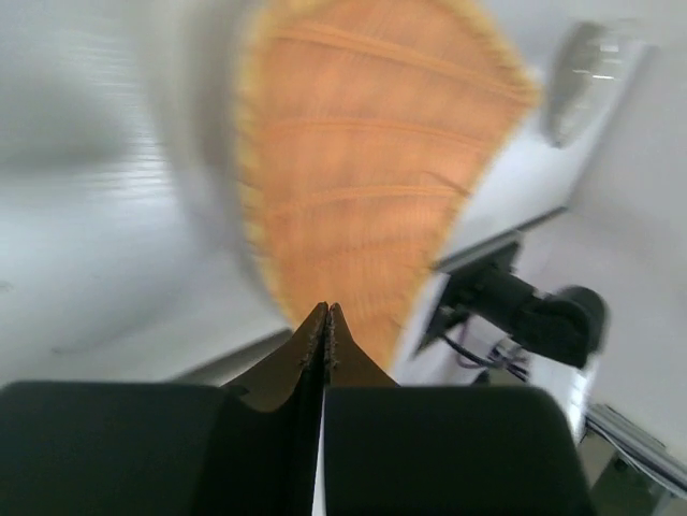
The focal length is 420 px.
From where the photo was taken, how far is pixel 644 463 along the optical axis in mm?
665

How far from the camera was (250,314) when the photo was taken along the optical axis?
248mm

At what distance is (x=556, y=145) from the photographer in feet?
1.608

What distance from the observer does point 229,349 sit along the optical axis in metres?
0.249

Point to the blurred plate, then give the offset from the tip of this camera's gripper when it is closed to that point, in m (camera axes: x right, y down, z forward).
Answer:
(580, 84), offset (0.259, -0.206, 0.297)

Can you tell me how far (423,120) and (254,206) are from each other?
0.124m

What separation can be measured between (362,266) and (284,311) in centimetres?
6.6

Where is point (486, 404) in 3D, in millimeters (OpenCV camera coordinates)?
(11, 11, 33)

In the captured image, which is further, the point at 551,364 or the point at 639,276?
the point at 639,276

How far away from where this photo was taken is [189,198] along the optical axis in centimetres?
18.0

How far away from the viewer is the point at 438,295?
1.428 feet

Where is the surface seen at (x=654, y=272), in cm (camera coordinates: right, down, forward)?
(46.7, 1.6, 62.7)

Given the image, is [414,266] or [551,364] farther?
[551,364]

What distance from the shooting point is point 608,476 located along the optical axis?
2.910 ft

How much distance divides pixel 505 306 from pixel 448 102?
282mm

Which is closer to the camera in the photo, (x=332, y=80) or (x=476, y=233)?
(x=332, y=80)

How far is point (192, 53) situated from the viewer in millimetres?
151

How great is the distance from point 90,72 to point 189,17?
3.8 cm
